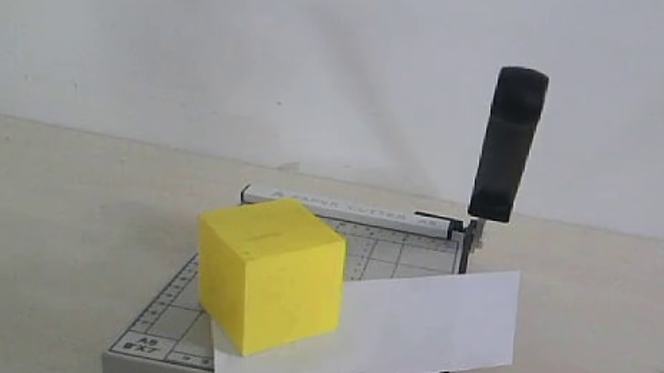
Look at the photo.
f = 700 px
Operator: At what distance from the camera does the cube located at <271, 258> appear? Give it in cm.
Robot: 36.2 centimetres
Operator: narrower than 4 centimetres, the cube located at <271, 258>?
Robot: no
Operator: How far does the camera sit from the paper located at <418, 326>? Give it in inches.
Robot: 16.8 inches
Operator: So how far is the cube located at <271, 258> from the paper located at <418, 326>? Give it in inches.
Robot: 4.2 inches
